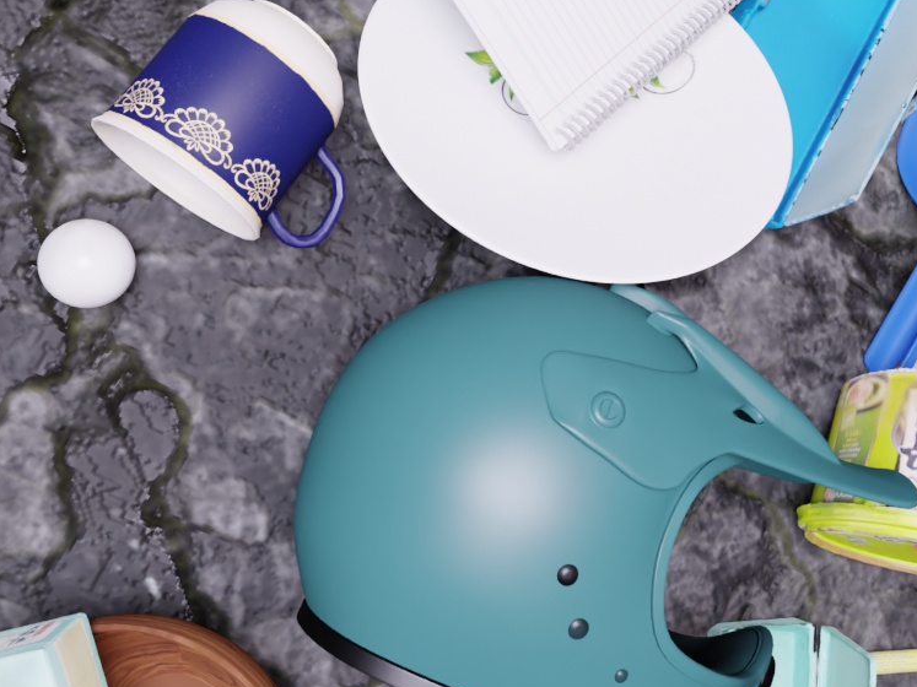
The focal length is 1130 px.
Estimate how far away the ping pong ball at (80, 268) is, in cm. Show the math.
Opposite edges: (36, 263), (136, 263)
Actual size ≈ 4.5 cm
Size in the image = 136 - 36 = 100 px
Depth = focal length × actual size / size in the image = 1130 × 4.5 / 100 = 50.9 cm
